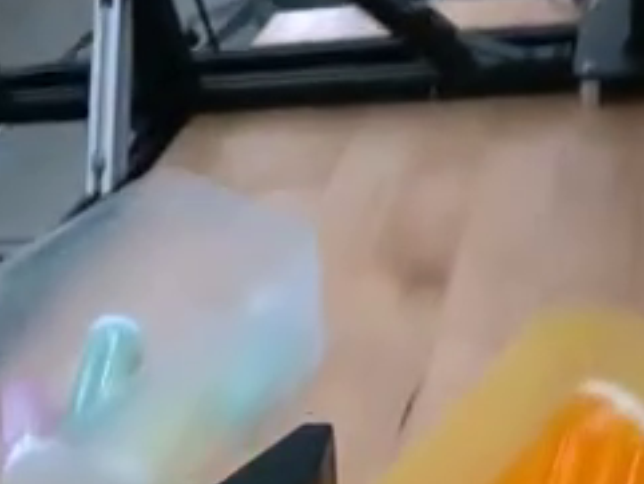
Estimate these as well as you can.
Estimate the distance from the camera to the spot at <60, 132>. No need to be exact. About 71 cm.
Which of these two is further from the camera: the spot at <594, 185>, the spot at <450, 471>? The spot at <594, 185>.
I need to know if the spot at <252, 105> is closer than 50 cm to the camera. Return a boolean. False
How long would a straight line from the spot at <605, 177> to the spot at <594, 185> be? No need to be exact. About 1 cm.
distance camera the spot at <605, 177>
No need to be exact. About 48 cm.
distance from camera to the spot at <394, 145>? No need to be exact. About 57 cm.
Range to the spot at <150, 284>? No need to be exact. About 47 cm.
